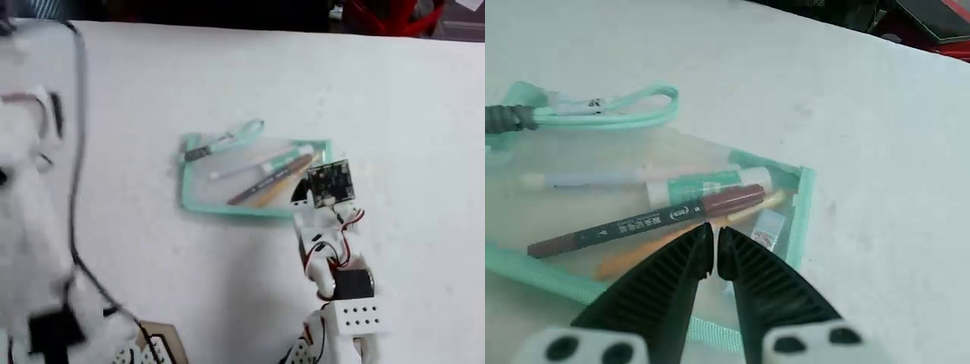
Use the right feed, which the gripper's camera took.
distance the orange pencil located at (x=629, y=259) and the green-and-white pen located at (x=705, y=186)
[a] 6.4 centimeters [b] 11.5 centimeters
a
I want to know how far the green-and-white pen located at (x=705, y=186) is from the camera.
[a] 22.1 centimeters [b] 7.2 centimeters [c] 15.2 centimeters [d] 10.5 centimeters
a
The stationery located at (x=652, y=219) to the spot at (x=894, y=330), how far?
[a] 15.9 centimeters [b] 30.9 centimeters
a
Identify whichever of the stationery located at (x=652, y=219) and the spot at (x=595, y=22) lies farther from the camera.
[a] the stationery located at (x=652, y=219) [b] the spot at (x=595, y=22)
b
Estimate the extra distance from the camera to the spot at (x=501, y=166) compared with the spot at (x=597, y=276).
[a] 5.2 centimeters [b] 11.6 centimeters [c] 3.5 centimeters [d] 7.8 centimeters
c
